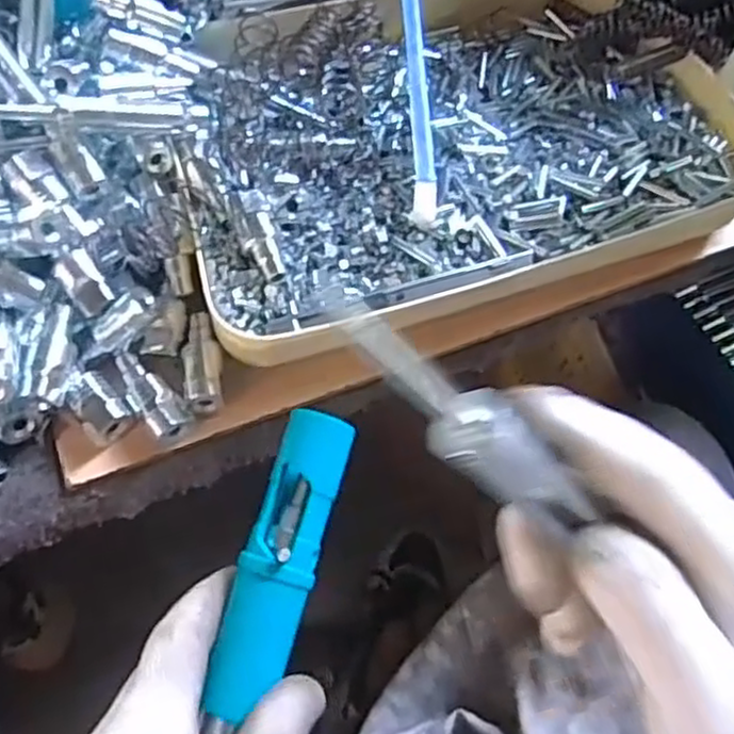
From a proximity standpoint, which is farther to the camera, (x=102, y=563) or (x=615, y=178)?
(x=102, y=563)

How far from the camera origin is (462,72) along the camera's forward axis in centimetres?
48.7

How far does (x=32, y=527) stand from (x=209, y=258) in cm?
15.4

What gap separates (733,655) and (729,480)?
390mm

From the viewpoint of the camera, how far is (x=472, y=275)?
0.376 m

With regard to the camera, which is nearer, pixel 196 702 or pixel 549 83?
pixel 196 702

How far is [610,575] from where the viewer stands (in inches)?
8.61

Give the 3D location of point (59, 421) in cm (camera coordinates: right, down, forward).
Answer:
(-15.5, 2.6, 37.5)

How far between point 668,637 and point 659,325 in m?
0.528

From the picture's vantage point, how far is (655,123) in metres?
0.449

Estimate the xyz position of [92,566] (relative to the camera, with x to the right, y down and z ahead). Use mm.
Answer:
(-325, 230, 903)

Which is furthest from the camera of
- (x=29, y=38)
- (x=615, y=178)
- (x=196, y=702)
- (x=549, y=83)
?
(x=549, y=83)

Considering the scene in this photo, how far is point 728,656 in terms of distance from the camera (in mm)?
220

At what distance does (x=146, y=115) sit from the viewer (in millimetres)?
368

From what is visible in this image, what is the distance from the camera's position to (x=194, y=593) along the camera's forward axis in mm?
312

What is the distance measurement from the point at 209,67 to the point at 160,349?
166 mm

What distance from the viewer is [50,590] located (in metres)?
0.867

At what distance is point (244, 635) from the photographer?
1.003 ft

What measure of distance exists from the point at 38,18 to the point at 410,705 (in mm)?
532

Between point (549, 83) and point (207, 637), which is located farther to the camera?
point (549, 83)

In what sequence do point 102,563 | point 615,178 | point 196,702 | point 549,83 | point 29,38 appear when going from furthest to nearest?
point 102,563
point 549,83
point 615,178
point 29,38
point 196,702

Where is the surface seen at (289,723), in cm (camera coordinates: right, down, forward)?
(-2.9, 12.7, 29.0)

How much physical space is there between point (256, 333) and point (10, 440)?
129 millimetres
